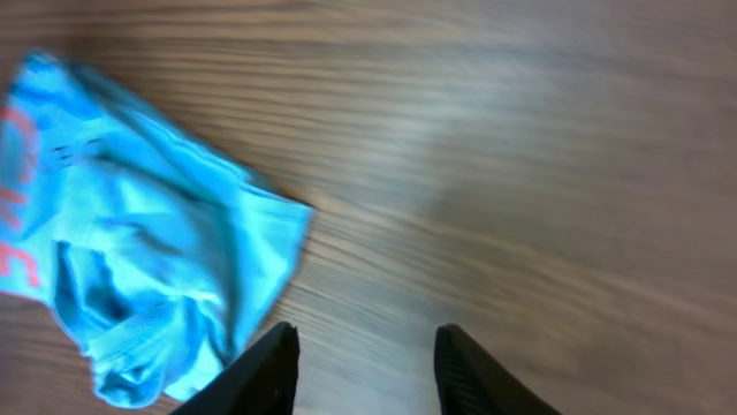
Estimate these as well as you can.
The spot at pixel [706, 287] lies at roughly 8.5 inches from the camera.
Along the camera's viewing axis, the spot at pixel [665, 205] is 8.4 inches out.
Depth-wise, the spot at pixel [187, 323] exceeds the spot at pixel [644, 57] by 1.9 inches.
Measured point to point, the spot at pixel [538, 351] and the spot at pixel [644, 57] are 7.3 inches apart.
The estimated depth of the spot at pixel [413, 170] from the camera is 9.6 inches.
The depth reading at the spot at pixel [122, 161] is 9.8 inches.
